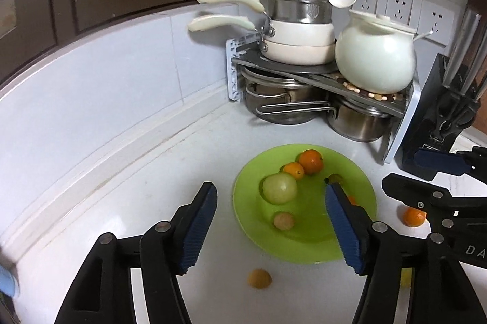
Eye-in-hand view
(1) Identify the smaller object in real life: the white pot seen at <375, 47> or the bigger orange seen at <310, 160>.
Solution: The bigger orange.
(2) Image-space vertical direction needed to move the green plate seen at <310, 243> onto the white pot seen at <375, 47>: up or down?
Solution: Up.
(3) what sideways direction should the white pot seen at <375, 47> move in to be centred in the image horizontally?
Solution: Left.
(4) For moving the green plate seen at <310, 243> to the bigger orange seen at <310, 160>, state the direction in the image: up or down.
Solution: Up.
